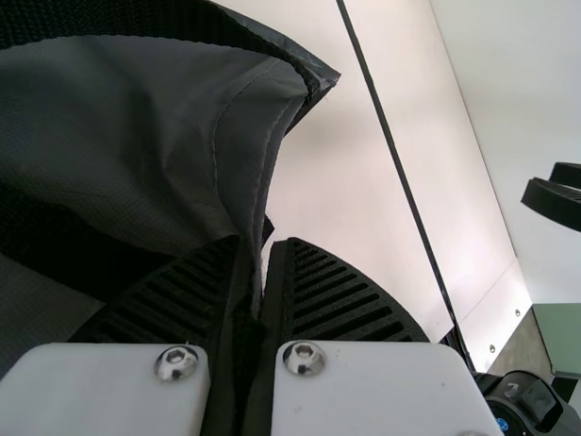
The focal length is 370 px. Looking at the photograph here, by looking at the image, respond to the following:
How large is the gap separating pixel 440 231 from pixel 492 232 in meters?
0.19

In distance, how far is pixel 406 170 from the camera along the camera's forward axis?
584 mm

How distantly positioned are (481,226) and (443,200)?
0.426 ft

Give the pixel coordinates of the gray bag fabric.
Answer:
[242,155]

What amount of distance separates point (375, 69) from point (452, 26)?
287 millimetres

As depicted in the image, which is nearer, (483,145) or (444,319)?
(444,319)

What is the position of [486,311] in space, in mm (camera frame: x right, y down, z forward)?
(351, 168, 657)

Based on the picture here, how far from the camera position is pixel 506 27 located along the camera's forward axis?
0.67 m

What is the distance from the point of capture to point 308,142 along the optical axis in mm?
462

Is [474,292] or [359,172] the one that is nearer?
[359,172]

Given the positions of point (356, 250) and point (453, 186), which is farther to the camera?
point (453, 186)

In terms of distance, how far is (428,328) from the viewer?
54.3 centimetres

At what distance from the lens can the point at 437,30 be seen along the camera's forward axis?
2.437 feet

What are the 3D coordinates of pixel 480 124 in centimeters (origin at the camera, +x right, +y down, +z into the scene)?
(39.3, -19.4, 75.7)

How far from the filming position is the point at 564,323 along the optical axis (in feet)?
7.74

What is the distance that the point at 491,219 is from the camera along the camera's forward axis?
29.06 inches

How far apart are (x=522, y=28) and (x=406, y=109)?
27.3cm

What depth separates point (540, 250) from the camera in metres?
0.75
